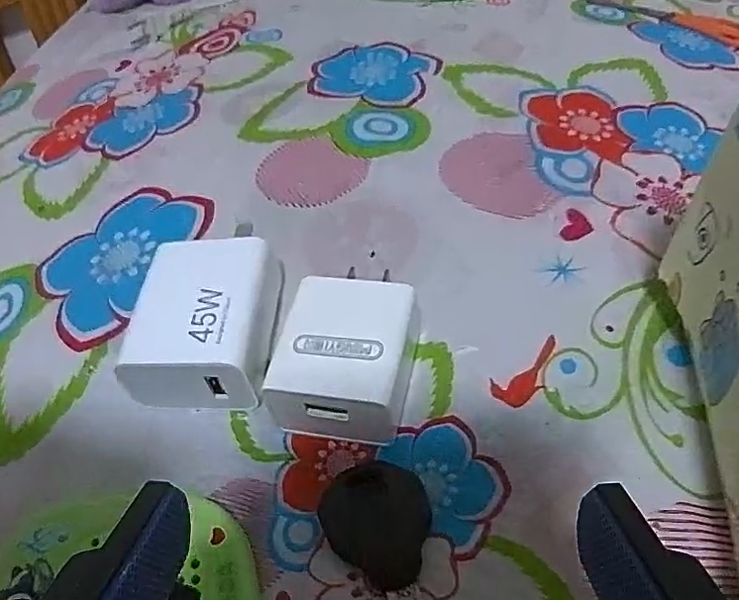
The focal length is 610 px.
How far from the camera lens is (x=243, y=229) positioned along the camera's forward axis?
258 millimetres

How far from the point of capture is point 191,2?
478mm

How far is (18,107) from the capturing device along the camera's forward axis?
389 mm

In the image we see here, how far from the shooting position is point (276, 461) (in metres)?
0.18

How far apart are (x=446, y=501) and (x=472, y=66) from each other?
0.852 feet

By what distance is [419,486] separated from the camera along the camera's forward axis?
0.17 m

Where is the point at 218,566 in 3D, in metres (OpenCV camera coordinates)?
(-0.043, 0.074, 0.155)

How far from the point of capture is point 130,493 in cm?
18.1

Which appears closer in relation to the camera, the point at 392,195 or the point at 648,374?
the point at 648,374

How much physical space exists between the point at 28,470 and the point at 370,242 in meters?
0.16

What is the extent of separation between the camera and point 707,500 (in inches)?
6.22

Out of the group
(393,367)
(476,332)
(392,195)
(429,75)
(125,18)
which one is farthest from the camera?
(125,18)

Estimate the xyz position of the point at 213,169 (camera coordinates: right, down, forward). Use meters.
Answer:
(-0.077, -0.065, 0.292)

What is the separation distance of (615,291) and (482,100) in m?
0.14

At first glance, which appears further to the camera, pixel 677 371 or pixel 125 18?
pixel 125 18

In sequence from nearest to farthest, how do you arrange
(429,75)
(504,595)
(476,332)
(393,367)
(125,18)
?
(504,595) < (393,367) < (476,332) < (429,75) < (125,18)

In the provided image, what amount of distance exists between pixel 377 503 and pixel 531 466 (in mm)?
48

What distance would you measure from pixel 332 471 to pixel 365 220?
0.11 m

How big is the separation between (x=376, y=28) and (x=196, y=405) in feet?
0.97

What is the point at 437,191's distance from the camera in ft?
0.86

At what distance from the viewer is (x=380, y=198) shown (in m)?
0.26

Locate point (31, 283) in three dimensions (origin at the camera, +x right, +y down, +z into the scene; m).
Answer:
(-0.157, -0.009, 0.253)

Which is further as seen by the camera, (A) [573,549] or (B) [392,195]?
(B) [392,195]
